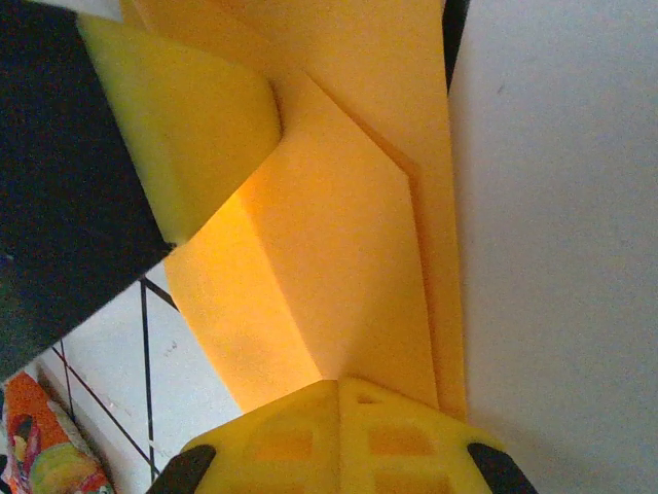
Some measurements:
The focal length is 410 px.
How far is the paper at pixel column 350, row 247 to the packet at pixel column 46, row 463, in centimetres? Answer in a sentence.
The paper at pixel column 350, row 247 and the packet at pixel column 46, row 463 sit about 25 centimetres from each other.
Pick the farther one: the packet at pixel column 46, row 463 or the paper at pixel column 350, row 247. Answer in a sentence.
Looking at the packet at pixel column 46, row 463 and the paper at pixel column 350, row 247, the one further back is the packet.
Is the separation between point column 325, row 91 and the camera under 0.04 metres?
no
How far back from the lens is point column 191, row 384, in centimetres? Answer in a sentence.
From the viewpoint of this photo, point column 191, row 384 is 15 centimetres away.
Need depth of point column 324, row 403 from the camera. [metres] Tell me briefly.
The depth of point column 324, row 403 is 0.08 metres.
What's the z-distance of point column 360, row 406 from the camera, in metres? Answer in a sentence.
From where the picture was taken, point column 360, row 406 is about 0.08 metres away.
